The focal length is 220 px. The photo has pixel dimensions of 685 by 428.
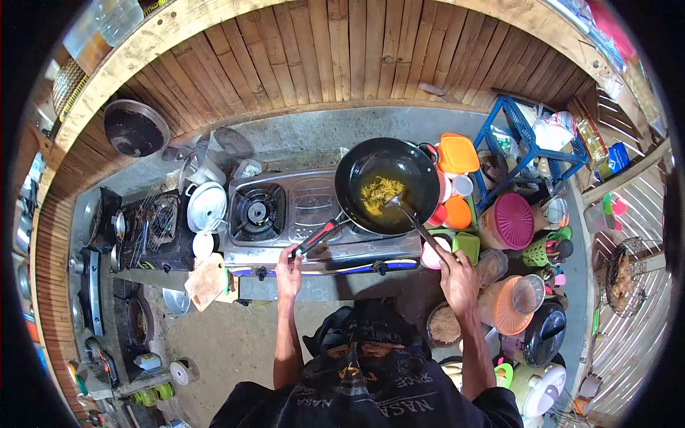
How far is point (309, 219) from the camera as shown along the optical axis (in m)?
0.725

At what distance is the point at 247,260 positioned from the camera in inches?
27.44

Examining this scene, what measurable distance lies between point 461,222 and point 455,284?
0.428 meters

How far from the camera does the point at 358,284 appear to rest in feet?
2.554

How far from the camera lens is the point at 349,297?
765 millimetres

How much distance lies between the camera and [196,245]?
99.9cm

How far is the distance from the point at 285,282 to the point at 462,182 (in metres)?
0.702

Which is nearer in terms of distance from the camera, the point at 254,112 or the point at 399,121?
the point at 254,112

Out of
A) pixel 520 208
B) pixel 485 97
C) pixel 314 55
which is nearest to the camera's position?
pixel 314 55

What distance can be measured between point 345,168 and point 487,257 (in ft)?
2.049

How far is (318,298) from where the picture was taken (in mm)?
772

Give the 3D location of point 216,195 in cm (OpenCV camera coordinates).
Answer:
(-53.6, -11.3, 79.2)

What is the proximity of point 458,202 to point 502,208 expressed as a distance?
180mm

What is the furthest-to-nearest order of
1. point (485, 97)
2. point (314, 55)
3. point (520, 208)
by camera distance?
1. point (520, 208)
2. point (485, 97)
3. point (314, 55)

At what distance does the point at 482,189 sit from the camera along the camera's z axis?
2.578 feet

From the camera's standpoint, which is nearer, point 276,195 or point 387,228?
point 387,228

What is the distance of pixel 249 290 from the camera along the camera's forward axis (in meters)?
0.782

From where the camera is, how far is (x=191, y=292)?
29.49 inches

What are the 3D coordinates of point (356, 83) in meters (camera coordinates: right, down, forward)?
(0.034, -0.415, 0.557)

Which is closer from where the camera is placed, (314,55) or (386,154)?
(314,55)

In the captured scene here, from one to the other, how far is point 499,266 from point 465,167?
40.7 cm

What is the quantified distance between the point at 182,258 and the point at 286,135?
663 mm

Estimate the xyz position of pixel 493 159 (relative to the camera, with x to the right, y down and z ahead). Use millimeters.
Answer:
(701, -296, 832)
